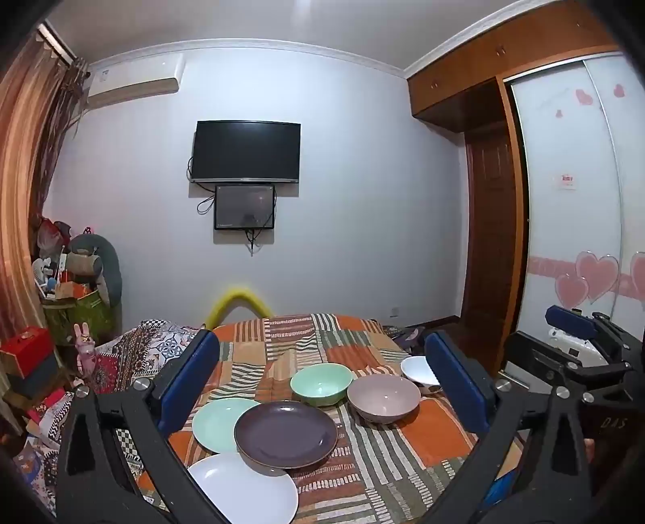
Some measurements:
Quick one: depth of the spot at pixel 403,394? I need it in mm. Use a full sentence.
The spot at pixel 403,394 has a depth from the camera of 473 millimeters.
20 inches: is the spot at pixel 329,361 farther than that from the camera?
yes
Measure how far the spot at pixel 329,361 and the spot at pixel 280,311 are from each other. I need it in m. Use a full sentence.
From the spot at pixel 329,361 to the spot at pixel 280,311 it is 1.081 meters.
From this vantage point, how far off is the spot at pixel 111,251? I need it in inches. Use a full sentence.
The camera is separated from the spot at pixel 111,251 by 47.4 inches.
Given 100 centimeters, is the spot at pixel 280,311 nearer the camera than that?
no
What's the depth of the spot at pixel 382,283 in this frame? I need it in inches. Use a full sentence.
The distance from the camera to the spot at pixel 382,283 is 79.1 inches.
